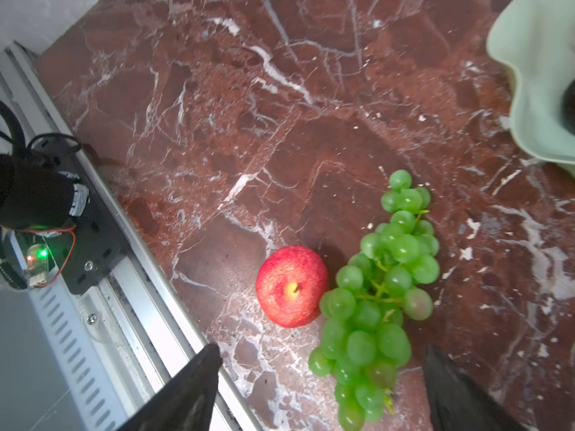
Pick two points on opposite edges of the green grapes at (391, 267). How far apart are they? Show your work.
Physical size ≈ 16.7 cm
Endpoints: (337, 403), (424, 188)
Size in pixels = √((424 − 337)² + (403 − 188)²) = 232 px
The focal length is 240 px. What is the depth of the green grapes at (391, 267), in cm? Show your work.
Depth = focal length × physical size / size in pixels = 240 × 16.7 / 232 = 17.3 cm
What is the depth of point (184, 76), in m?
0.307
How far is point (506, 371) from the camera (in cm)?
18.5
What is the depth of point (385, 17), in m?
0.276
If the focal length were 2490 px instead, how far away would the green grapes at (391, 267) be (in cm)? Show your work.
Depth = focal length × physical size / size in pixels = 2490 × 16.7 / 232 = 179.2 cm
